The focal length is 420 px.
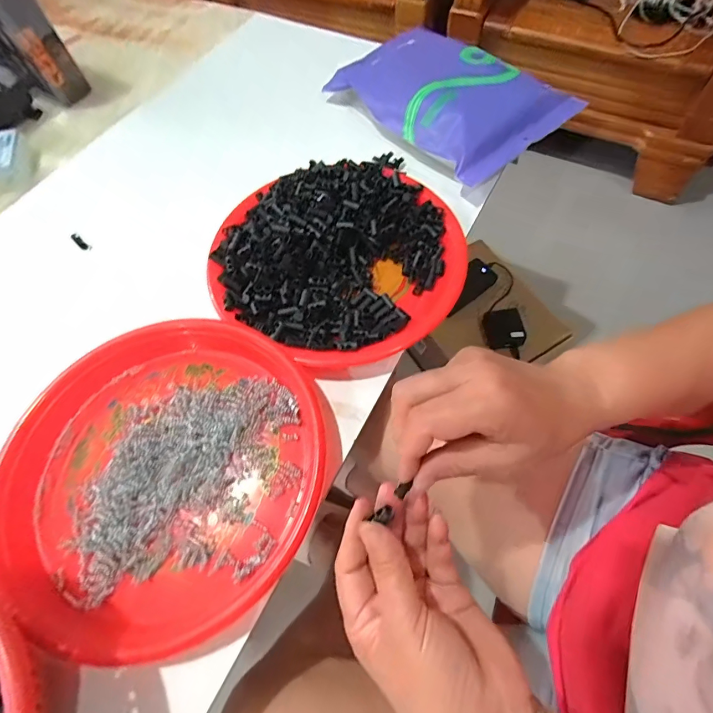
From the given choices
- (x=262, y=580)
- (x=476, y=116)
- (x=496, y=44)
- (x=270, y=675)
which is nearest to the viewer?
(x=262, y=580)

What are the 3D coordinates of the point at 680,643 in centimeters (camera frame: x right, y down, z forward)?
(15.6, 13.7, 19.3)

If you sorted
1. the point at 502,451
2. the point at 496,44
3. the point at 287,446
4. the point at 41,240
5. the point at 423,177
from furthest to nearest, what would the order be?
the point at 496,44, the point at 41,240, the point at 423,177, the point at 287,446, the point at 502,451

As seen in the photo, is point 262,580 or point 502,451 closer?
point 502,451

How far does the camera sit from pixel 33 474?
35.7 cm

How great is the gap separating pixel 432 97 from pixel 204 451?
0.47 m

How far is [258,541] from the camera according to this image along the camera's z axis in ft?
1.07

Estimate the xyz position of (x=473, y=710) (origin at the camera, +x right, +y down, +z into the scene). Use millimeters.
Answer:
(54, 160, 189)

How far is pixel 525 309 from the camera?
89.4cm

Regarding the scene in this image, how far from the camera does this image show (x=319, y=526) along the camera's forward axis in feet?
2.44

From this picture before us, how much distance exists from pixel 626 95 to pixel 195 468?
1269 millimetres

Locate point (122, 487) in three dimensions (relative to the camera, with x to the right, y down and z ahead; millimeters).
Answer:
(-184, 104, 344)

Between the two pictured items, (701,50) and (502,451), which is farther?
(701,50)

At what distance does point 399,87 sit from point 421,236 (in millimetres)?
253

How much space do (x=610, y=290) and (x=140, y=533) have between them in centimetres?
156.7

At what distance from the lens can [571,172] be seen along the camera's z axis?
1226 mm

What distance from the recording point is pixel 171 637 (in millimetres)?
292

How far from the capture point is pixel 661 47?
885 mm

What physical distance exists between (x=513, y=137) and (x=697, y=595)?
463 millimetres

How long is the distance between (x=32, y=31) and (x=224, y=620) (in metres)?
0.78

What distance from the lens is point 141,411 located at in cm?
38.0

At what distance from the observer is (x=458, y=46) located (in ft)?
1.73

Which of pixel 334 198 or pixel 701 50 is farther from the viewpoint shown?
pixel 701 50
